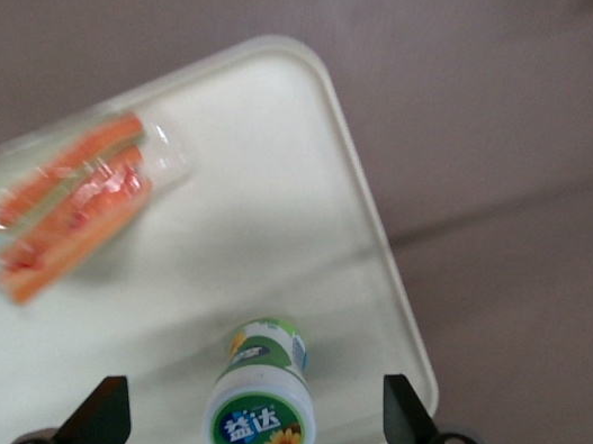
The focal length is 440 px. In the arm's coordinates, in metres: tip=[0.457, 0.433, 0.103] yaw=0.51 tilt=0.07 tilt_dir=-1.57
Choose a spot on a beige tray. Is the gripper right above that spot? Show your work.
Beige tray: pixel (259, 219)
Spot straight below the gripper: (279, 281)
Offset right in the picture ≈ -0.011 m
Offset up in the picture ≈ 0.039 m
Picture right, in the arm's axes = (cos(yaw), sin(yaw)) = (cos(0.51), sin(0.51)) = (0.873, 0.488)
Picture up, in the arm's axes = (-sin(yaw), cos(yaw)) = (-0.488, 0.873)
Move = offset right × picture right + offset up × picture up = -0.011 × (0.873, 0.488) + 0.039 × (-0.488, 0.873) = (-0.029, 0.029) m
Target = tip + move = (0.457, 0.433) + (-0.029, 0.029) = (0.428, 0.462) m
Distance to move = √((-0.029)² + 0.029²) = 0.041 m
Lined up (within 0.02 m)? 0.041 ≥ 0.02, so no
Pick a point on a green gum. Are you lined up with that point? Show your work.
Green gum: pixel (259, 411)
Spot straight below the gripper: (279, 281)
Offset right in the picture ≈ -0.003 m
Offset up in the picture ≈ -0.024 m
Picture right, in the arm's axes = (cos(yaw), sin(yaw)) = (cos(0.51), sin(0.51)) = (0.873, 0.488)
Picture up, in the arm's axes = (-sin(yaw), cos(yaw)) = (-0.488, 0.873)
Move = offset right × picture right + offset up × picture up = -0.003 × (0.873, 0.488) + (-0.024) × (-0.488, 0.873) = (0.009, -0.022) m
Target = tip + move = (0.457, 0.433) + (0.009, -0.022) = (0.466, 0.411) m
Distance to move = √(0.009² + (-0.022)²) = 0.024 m
Lined up (within 0.02 m)? 0.024 ≥ 0.02, so no
